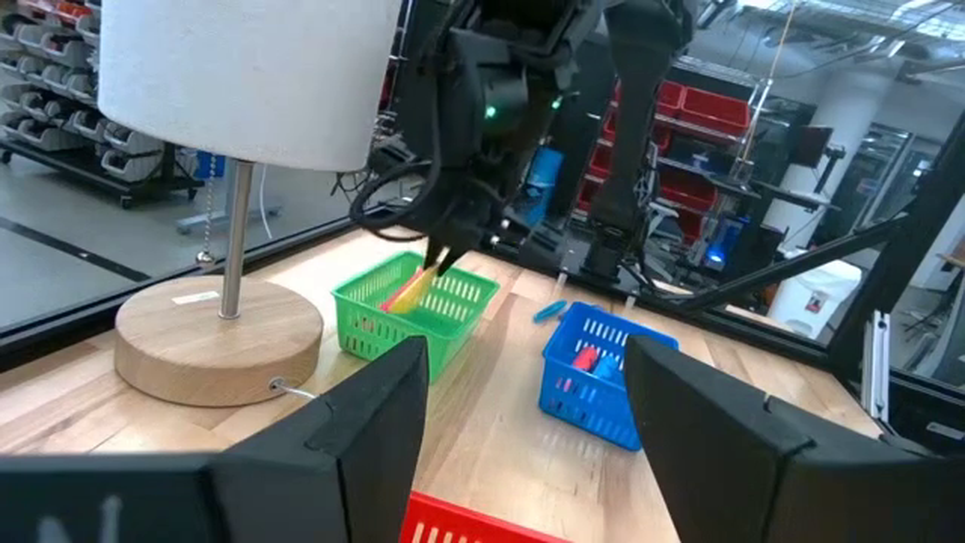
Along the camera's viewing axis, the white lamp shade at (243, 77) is 26.1 centimetres out.
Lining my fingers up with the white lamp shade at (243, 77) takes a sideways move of 14.2 centimetres to the left.
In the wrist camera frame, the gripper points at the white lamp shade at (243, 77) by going up.
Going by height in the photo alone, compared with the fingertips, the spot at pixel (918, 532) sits lower.
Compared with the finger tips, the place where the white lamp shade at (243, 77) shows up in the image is higher.
